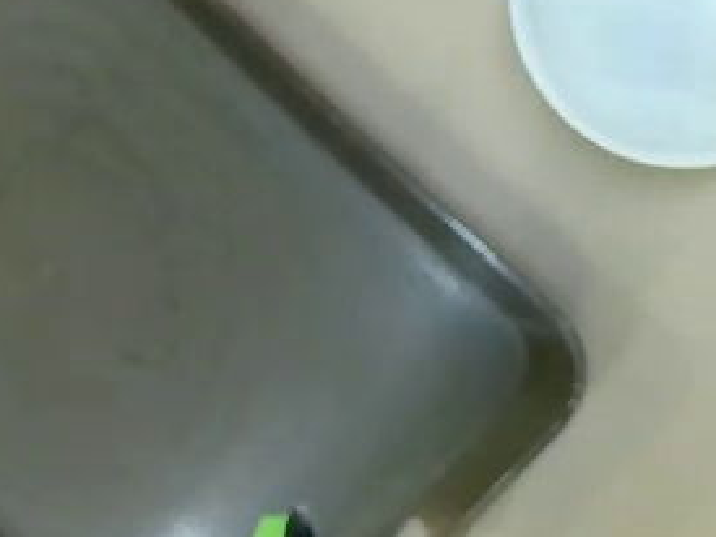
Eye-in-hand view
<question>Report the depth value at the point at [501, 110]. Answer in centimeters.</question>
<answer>~34.2 cm</answer>
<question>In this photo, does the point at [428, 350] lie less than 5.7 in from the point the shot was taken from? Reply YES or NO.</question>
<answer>NO</answer>
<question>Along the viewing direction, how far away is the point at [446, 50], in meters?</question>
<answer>~0.344 m</answer>
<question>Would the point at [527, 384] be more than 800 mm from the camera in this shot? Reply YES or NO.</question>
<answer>NO</answer>
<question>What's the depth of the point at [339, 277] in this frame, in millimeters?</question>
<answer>~365 mm</answer>
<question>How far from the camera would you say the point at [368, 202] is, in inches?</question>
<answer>~14.1 in</answer>
